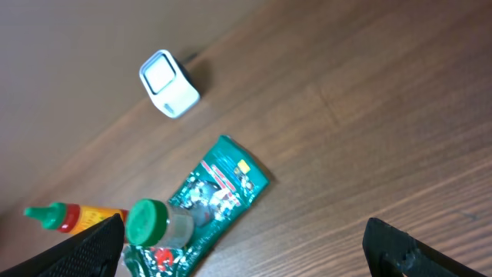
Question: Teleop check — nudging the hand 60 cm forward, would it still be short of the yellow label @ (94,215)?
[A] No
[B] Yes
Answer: A

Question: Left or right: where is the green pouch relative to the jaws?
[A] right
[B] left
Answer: B

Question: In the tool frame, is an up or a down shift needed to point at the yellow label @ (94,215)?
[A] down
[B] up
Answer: A

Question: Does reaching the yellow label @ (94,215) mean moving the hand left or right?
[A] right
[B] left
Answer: B

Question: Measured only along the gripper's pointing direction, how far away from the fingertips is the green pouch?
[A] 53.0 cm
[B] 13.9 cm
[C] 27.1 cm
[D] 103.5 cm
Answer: C

